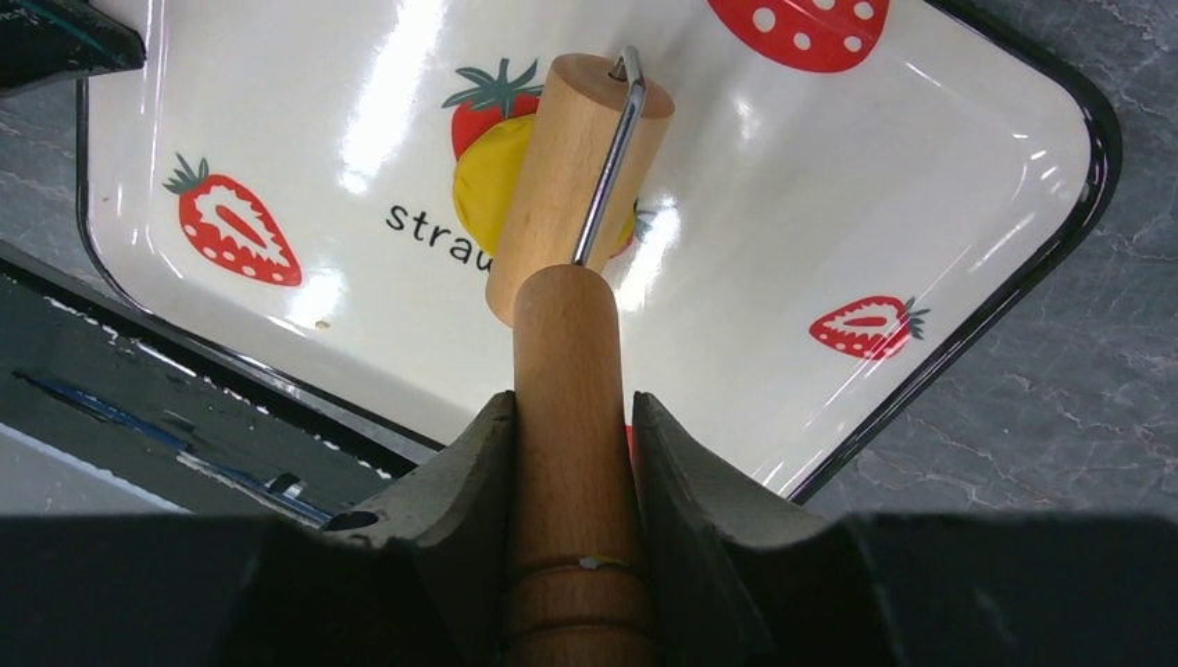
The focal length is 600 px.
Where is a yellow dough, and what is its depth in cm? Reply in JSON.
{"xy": [492, 159], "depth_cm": 23.0}
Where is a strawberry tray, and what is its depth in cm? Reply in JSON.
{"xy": [881, 179], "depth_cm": 22.2}
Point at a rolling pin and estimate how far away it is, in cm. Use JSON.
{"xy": [578, 600], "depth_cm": 9.7}
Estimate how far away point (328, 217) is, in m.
0.259
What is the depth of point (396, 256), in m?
0.265
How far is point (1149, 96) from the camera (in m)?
0.198
